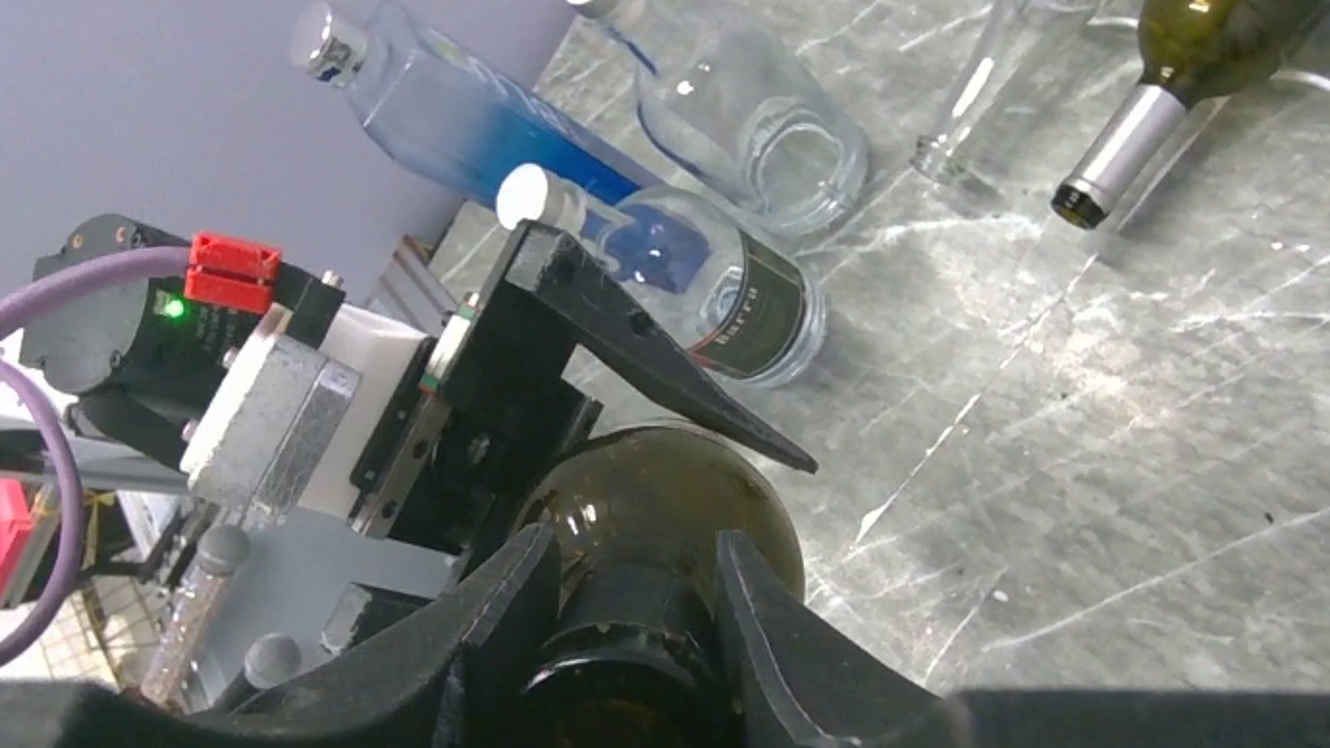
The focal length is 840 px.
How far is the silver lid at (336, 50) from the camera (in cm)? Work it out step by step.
Physical size ≈ 3.9 cm
Endpoints: (294, 24), (360, 65)
Size in the image = √((360 − 294)² + (65 − 24)²) = 78 px
Depth = focal length × physical size / size in the image = 840 × 3.9 / 78 = 42.0 cm
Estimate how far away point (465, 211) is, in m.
0.805
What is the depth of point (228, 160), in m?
0.694
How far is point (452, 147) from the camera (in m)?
0.436
